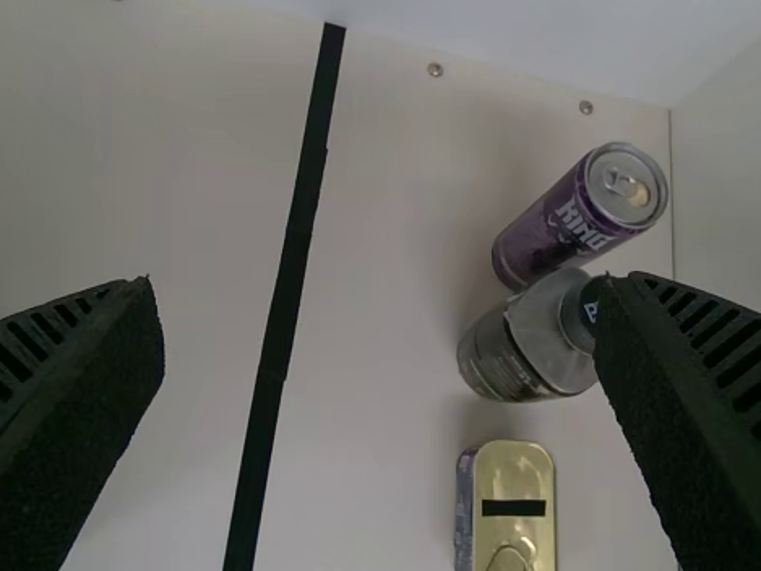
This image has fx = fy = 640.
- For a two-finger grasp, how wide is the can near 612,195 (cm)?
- Approx. 5.2 centimetres.
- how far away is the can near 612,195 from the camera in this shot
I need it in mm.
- Approx. 363 millimetres.
